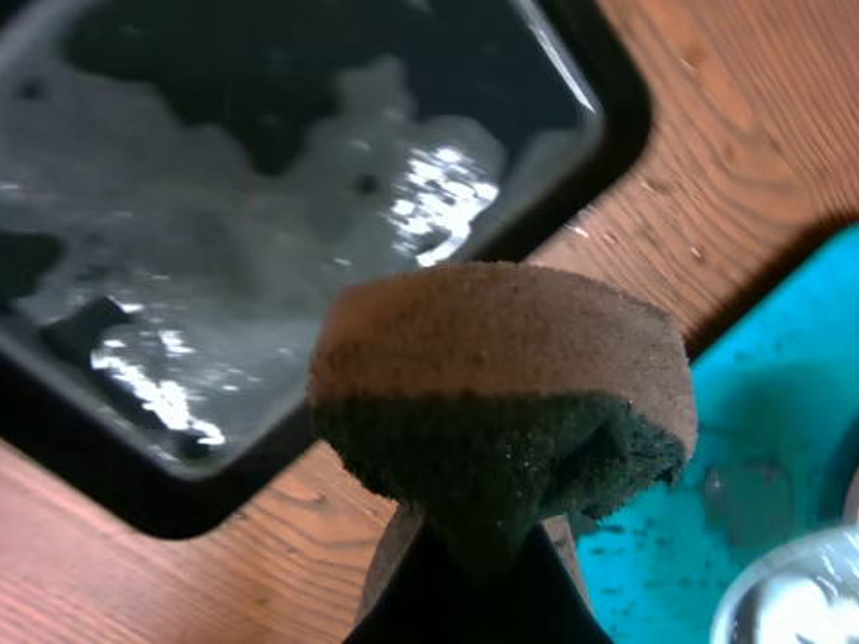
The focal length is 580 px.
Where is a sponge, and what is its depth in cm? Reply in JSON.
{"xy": [501, 396], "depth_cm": 7.5}
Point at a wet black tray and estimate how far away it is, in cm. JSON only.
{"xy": [192, 160], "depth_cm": 22.7}
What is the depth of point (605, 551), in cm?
34.1
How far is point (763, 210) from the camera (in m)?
0.294
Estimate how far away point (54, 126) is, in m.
0.213
